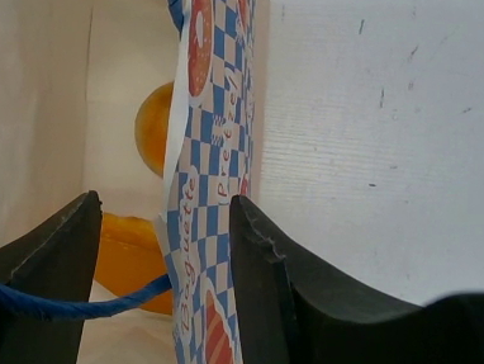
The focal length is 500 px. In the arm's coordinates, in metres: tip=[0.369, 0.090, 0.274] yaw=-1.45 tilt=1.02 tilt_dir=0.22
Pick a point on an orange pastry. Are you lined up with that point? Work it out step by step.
Orange pastry: at (153, 112)
Spot straight below the gripper: (228, 211)
Error right in the image ≈ -0.052 m
Error up in the image ≈ 0.074 m
Image right, in the arm's axes = (cos(yaw), sin(yaw)) = (cos(-1.45), sin(-1.45)) = (0.121, -0.993)
Image up, in the arm's axes = (-sin(yaw), cos(yaw)) = (0.993, 0.121)
Move = error right · image right + error up · image up = -0.052 · (0.121, -0.993) + 0.074 · (0.993, 0.121) = (0.067, 0.061) m
Target = tip + move = (0.369, 0.090) + (0.067, 0.061) = (0.436, 0.151) m
Distance to move = √(0.067² + 0.061²) = 0.091 m
Lined up (within 0.02 m)? 0.091 ≥ 0.02, so no
